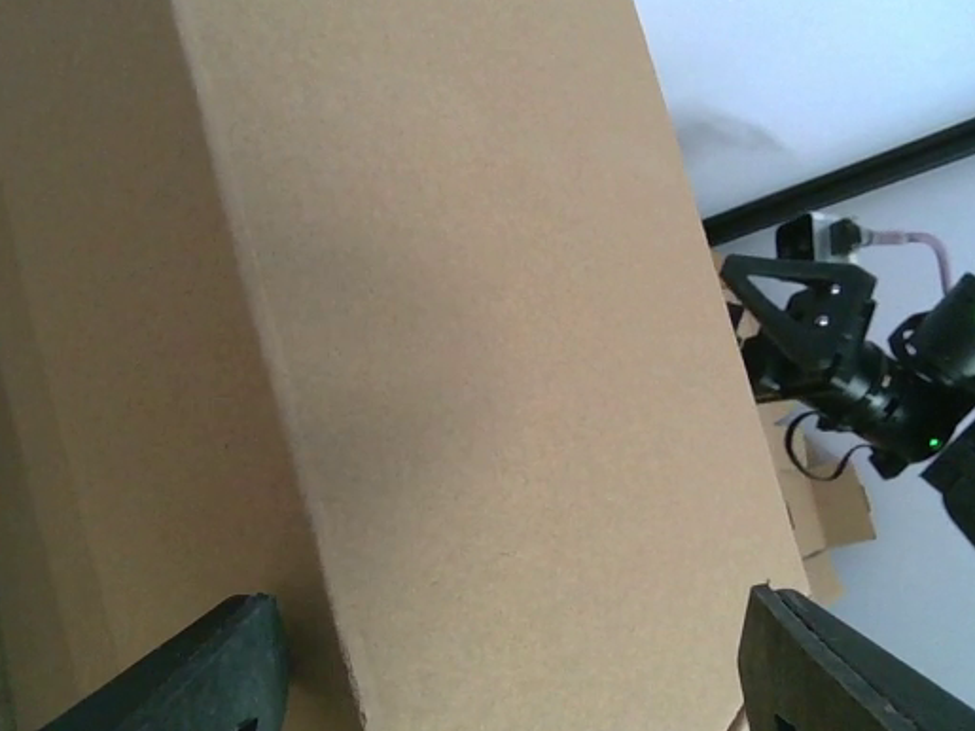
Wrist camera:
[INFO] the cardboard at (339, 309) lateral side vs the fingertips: left
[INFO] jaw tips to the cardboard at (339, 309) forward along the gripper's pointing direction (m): 0.030
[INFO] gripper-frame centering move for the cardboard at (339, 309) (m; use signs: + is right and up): [-0.025, 0.033]
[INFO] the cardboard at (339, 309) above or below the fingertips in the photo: above
